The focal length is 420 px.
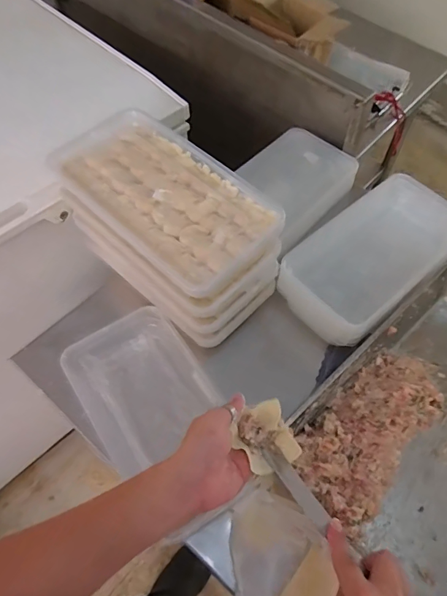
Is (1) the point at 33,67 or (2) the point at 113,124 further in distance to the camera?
(1) the point at 33,67

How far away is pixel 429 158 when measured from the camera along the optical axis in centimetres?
211.1

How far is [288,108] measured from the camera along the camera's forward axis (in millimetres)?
1032

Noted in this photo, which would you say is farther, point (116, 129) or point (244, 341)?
point (244, 341)

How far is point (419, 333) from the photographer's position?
71.4cm

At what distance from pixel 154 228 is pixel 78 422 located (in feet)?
0.985

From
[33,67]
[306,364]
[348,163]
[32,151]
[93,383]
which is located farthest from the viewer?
[33,67]

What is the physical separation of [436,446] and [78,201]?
2.154ft

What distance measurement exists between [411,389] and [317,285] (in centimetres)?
21.8

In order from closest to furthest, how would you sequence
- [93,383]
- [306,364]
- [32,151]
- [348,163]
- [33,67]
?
[93,383] → [306,364] → [348,163] → [32,151] → [33,67]

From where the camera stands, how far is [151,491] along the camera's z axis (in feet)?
1.358

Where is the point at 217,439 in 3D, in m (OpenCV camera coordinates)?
(-0.006, 0.151, 0.438)

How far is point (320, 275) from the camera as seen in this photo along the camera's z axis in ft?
2.277

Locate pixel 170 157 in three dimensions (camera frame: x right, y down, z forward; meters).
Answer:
(-0.078, -0.207, 0.643)

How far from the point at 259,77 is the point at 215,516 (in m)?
0.916

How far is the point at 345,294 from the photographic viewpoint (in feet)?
2.309

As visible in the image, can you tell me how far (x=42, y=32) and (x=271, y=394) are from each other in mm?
1093

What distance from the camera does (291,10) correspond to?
3.721ft

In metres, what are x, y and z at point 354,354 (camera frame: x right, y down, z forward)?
(0.195, 0.085, 0.607)

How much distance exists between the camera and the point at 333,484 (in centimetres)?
54.8

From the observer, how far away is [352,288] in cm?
71.2

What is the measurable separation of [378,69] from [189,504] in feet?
3.615
